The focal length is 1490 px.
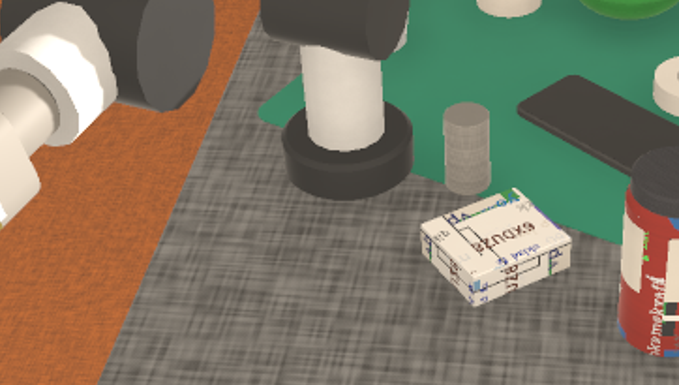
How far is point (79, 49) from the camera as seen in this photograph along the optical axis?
0.765 meters

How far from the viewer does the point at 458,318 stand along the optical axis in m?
1.044

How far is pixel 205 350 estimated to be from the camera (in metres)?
1.036

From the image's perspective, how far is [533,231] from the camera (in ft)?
3.511

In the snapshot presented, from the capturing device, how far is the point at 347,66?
1110 millimetres

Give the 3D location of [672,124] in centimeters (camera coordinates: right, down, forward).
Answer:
(26.9, -5.5, 119.8)

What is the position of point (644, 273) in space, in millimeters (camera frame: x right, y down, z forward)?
(197, 52, 957)

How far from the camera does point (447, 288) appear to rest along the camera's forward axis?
3.513ft

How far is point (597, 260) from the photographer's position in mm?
1084

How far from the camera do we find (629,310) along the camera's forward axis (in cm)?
98.8

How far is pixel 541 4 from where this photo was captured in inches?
54.38
